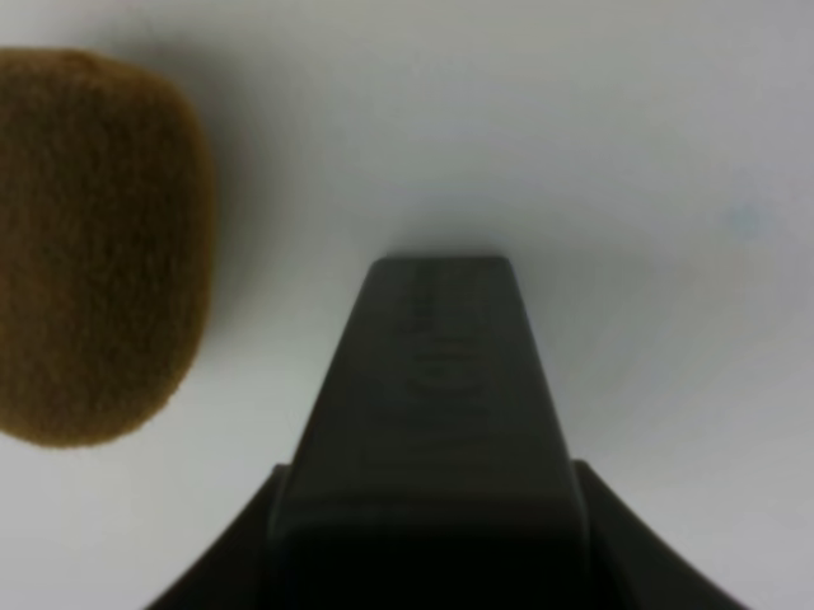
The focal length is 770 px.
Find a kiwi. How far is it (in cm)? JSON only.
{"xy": [89, 242], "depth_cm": 13.2}
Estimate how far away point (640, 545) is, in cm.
9.1
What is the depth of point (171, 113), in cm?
14.1
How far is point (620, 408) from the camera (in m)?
0.198
